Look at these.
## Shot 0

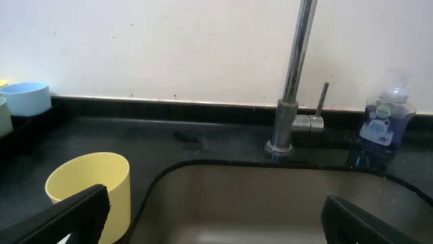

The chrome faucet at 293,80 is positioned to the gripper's right.
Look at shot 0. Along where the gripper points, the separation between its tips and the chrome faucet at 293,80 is 302 mm.
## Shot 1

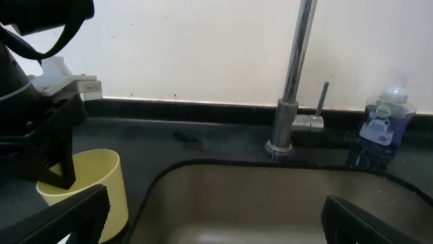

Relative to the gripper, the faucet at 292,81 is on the right.
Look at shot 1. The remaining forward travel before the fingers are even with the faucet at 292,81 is 302 mm.
